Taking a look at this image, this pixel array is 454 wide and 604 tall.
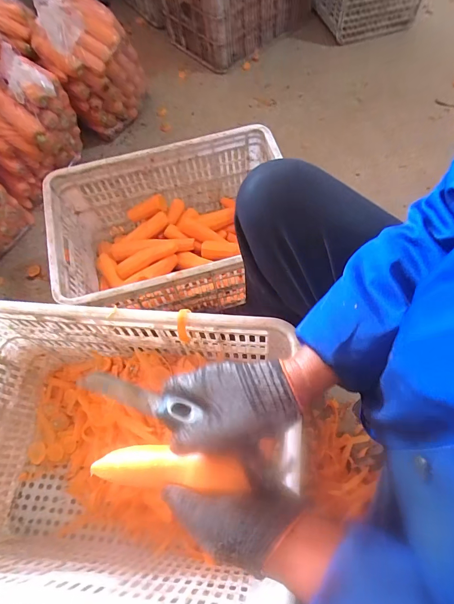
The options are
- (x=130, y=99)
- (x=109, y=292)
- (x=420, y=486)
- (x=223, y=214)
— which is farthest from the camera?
(x=130, y=99)

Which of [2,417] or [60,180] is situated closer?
[2,417]

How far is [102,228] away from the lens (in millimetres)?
1018

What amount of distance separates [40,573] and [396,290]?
62.8cm

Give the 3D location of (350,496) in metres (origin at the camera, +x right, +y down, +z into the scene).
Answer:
(0.263, 0.418, 0.670)

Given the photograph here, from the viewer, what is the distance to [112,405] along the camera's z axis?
694 mm

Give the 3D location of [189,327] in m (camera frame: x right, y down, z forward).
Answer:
(-0.062, 0.048, 0.582)

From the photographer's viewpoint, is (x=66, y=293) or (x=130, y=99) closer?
(x=66, y=293)

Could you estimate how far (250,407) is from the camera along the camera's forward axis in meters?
0.282

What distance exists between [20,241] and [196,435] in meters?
1.076

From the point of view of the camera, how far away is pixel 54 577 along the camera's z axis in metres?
0.472

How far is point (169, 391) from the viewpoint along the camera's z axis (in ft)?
1.024

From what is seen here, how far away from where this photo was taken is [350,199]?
0.450 m

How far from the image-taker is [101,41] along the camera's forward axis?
3.722 ft

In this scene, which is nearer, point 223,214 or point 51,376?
point 51,376

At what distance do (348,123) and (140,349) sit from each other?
1.144m

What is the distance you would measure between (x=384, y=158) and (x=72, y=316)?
1.038 metres

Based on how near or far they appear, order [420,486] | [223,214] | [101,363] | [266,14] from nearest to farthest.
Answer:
[420,486] < [101,363] < [223,214] < [266,14]

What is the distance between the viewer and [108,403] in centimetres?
69.8

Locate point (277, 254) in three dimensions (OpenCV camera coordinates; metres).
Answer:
(0.066, -0.058, 0.448)

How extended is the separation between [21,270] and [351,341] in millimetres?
1057

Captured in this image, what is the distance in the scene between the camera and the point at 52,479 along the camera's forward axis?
75.7cm

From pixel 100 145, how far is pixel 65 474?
1.102 meters
